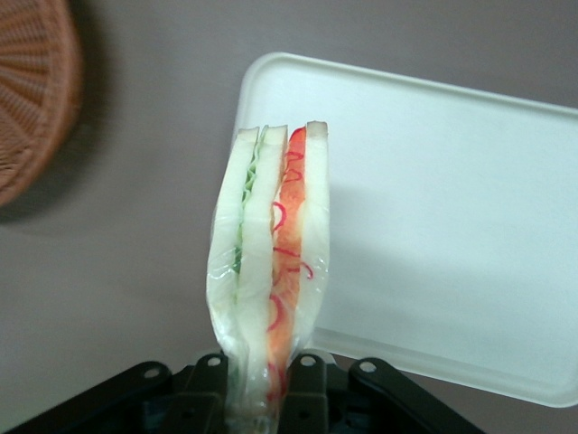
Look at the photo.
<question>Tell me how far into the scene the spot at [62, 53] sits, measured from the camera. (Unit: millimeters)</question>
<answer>It's 279 mm away.</answer>
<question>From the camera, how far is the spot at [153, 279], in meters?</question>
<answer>It's roughly 0.365 m from the lens.</answer>
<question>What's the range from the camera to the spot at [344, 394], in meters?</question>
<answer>About 0.107 m from the camera.</answer>
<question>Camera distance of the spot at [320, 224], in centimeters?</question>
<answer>Roughly 15.7 cm from the viewpoint.</answer>
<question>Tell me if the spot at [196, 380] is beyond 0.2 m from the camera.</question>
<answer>No</answer>
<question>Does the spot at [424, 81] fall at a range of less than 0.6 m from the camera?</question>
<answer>Yes</answer>
